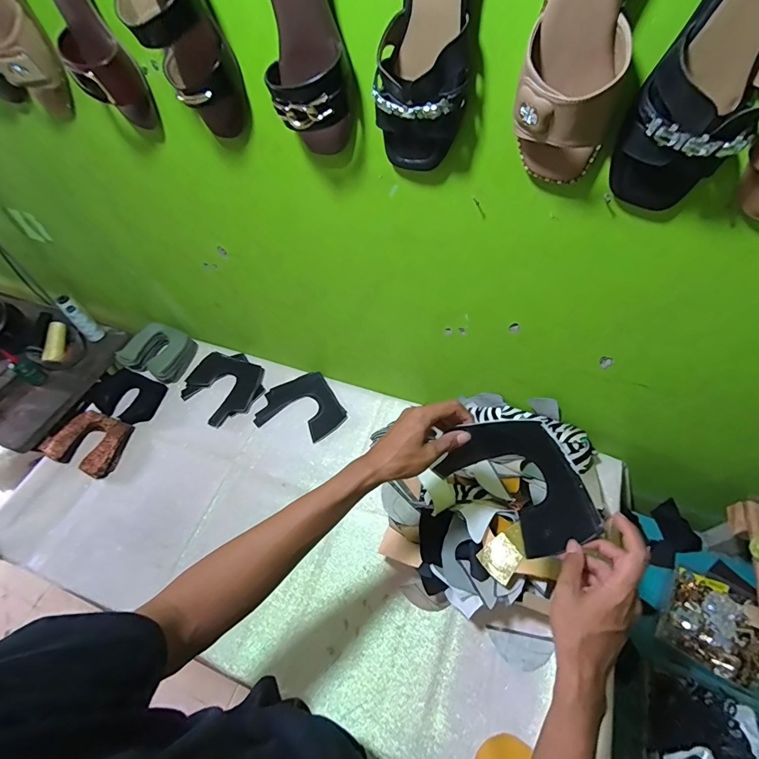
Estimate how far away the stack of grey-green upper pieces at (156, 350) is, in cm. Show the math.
Edges: (128, 341), (189, 366)
Physical size ~ 17.1 cm
Size in the image = sqrt((189 - 128)**2 + (366 - 341)**2) = 66 px
Focal length ~ 390 px
Distance from the camera = focal length * physical size / size in the image = 390 * 17.1 / 66 = 101.0 cm
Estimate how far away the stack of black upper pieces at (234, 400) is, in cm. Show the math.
Edges: (262, 367), (208, 423)
Physical size ~ 19.5 cm
Size in the image = sqrt((262 - 208)**2 + (423 - 367)**2) = 78 px
Distance from the camera = focal length * physical size / size in the image = 390 * 19.5 / 78 = 97.5 cm
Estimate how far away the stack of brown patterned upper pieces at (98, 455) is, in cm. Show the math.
Edges: (47, 439), (114, 469)
Physical size ~ 17.0 cm
Size in the image = sqrt((114 - 47)**2 + (469 - 439)**2) = 73 px
Distance from the camera = focal length * physical size / size in the image = 390 * 17.0 / 73 = 90.8 cm
